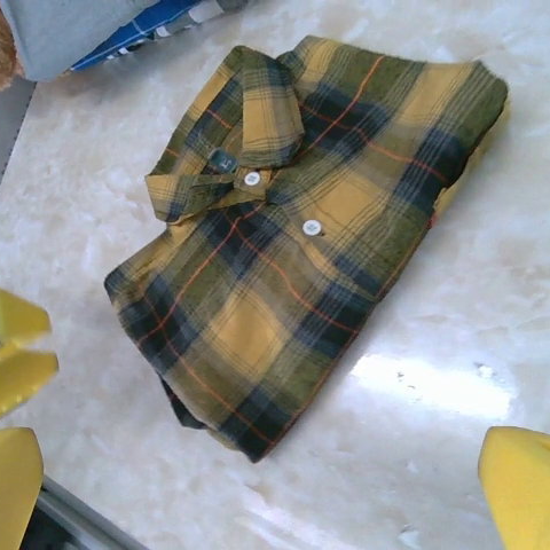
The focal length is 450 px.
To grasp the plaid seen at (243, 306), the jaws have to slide left.
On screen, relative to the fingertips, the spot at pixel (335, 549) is lower.
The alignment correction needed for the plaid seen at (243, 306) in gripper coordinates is 1.0 centimetres to the left and 8.8 centimetres down.
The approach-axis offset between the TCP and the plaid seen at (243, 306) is 21.9 centimetres.
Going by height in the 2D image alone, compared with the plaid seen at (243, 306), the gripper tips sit lower.
